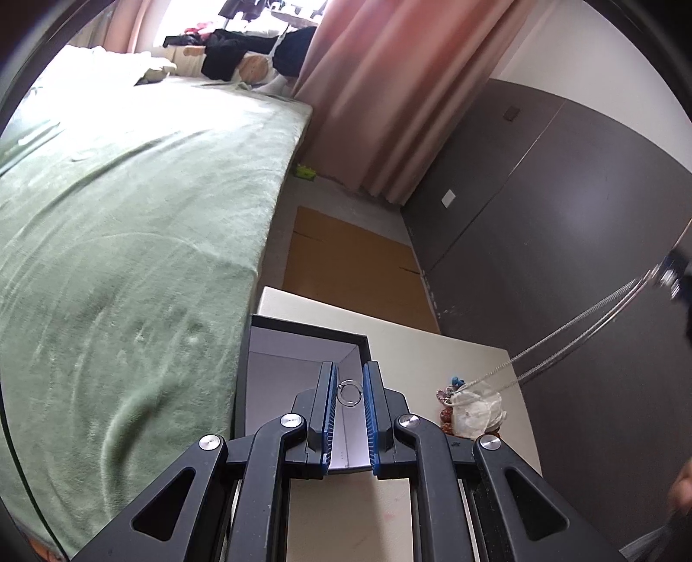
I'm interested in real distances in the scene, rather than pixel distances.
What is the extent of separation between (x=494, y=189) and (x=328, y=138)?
0.95 metres

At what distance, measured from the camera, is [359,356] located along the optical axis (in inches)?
9.09

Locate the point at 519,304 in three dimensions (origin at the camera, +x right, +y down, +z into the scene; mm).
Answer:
(589, 15, 780)

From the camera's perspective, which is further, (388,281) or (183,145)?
(388,281)

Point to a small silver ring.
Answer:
[349,394]

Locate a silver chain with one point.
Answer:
[559, 330]

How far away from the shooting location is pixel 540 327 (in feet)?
2.23

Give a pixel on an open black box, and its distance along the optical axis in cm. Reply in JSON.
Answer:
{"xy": [302, 345], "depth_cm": 23.2}

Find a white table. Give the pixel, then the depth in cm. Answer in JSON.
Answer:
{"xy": [432, 345], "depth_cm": 36.0}

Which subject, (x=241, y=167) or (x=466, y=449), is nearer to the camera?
(x=466, y=449)

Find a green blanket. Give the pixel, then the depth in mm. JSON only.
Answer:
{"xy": [129, 237], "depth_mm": 237}

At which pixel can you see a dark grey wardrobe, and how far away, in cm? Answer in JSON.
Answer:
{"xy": [540, 216], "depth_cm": 74.4}

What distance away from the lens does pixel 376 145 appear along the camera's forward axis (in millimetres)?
1335

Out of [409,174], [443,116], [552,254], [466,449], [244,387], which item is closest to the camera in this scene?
[466,449]

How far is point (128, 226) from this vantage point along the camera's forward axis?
24.4 cm

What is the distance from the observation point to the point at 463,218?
115.5 cm

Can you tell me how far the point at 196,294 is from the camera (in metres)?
0.24

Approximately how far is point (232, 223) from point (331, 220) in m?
1.02

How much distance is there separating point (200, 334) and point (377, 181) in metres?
1.56

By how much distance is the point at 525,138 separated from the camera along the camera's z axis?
0.82 m

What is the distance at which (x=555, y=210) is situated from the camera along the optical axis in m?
0.68

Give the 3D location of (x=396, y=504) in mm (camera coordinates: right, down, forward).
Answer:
(46, 194, 196)

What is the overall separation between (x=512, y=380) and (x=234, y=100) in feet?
4.13
